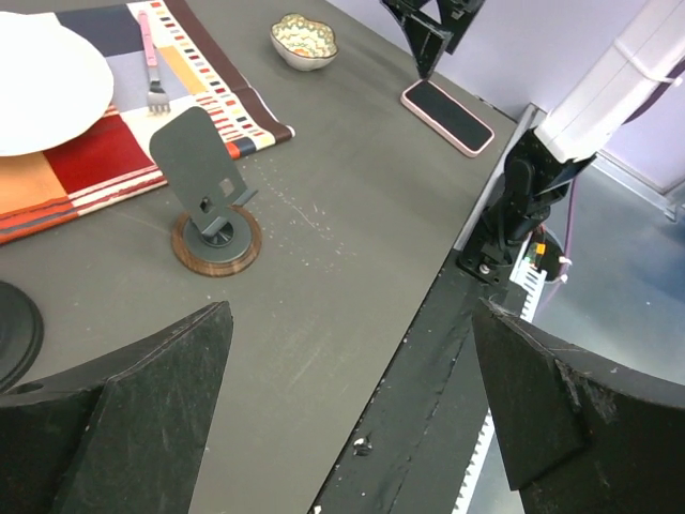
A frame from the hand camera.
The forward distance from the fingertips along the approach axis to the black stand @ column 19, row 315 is 11 centimetres.
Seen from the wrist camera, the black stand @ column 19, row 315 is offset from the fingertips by 28 centimetres left.
